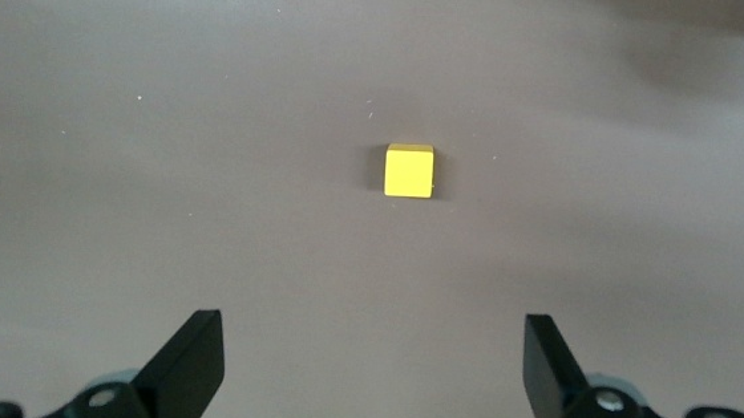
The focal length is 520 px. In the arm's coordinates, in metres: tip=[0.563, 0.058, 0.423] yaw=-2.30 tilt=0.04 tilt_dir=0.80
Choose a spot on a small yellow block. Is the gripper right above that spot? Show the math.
Small yellow block: pixel (407, 161)
Going straight down, the gripper lands at: (413, 154)
Gap right in the image ≈ -0.007 m
Gap up in the image ≈ -0.006 m
Image right, in the arm's axes = (cos(yaw), sin(yaw)) = (cos(-2.30), sin(-2.30)) = (-0.666, -0.746)
Image up, in the arm's axes = (-sin(yaw), cos(yaw)) = (0.746, -0.666)
Move = gap right × image right + gap up × image up = -0.007 × (-0.666, -0.746) + (-0.006) × (0.746, -0.666) = (0.000, 0.009) m
Goal = tip + move = (0.563, 0.058) + (0.000, 0.009) = (0.563, 0.067) m
Distance to move = √(0.000² + 0.009²) = 0.009 m
Lined up (within 0.02 m)? 0.009 < 0.02, so yes
